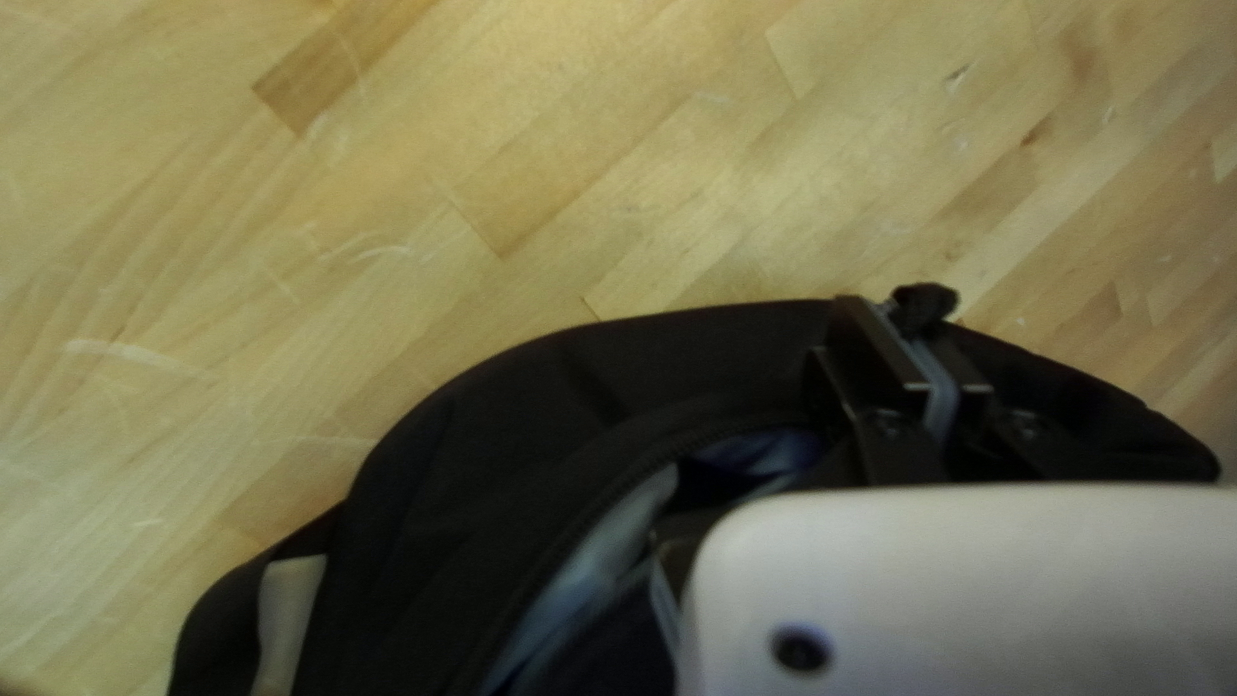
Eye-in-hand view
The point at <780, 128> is 0.0 cm above the table.
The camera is 21.5 cm above the table.
